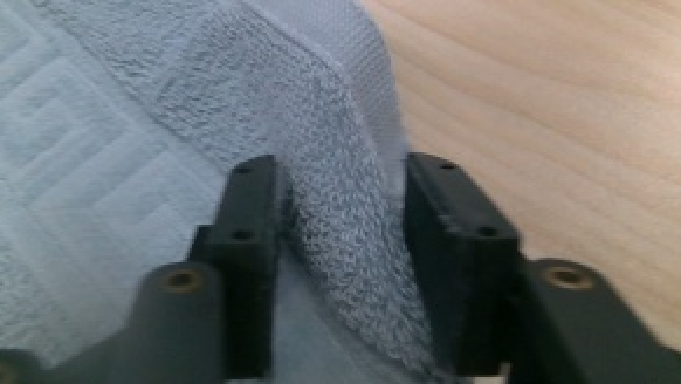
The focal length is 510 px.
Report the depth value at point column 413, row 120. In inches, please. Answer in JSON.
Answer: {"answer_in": 5.3}
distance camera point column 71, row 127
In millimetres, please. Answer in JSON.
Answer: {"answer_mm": 120}
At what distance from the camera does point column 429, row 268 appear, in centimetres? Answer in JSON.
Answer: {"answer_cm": 8.5}
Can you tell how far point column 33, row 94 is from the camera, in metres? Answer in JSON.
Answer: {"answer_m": 0.129}
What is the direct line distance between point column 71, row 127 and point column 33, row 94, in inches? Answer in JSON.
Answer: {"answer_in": 0.8}
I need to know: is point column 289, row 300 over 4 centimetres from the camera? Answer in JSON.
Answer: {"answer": true}
